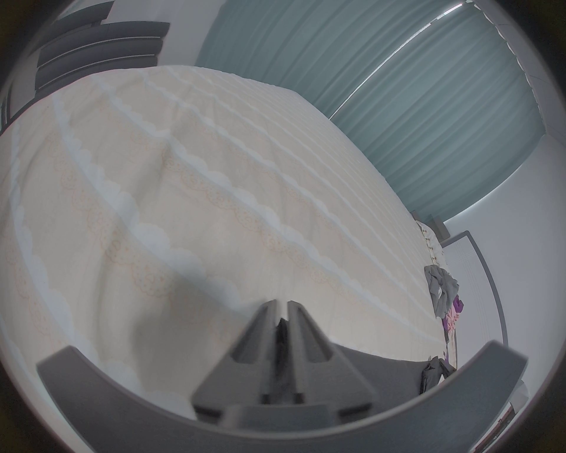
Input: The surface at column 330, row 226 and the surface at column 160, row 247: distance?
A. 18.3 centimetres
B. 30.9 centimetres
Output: A
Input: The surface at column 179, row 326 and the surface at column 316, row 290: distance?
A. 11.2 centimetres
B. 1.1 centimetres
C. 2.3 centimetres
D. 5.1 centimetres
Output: A
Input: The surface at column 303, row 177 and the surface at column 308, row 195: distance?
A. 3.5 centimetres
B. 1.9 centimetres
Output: A
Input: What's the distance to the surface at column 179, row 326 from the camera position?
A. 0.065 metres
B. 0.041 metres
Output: A
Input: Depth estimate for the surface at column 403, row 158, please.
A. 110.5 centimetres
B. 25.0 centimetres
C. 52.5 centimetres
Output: A
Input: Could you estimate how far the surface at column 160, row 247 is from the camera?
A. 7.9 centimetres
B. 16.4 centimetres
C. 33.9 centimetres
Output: A
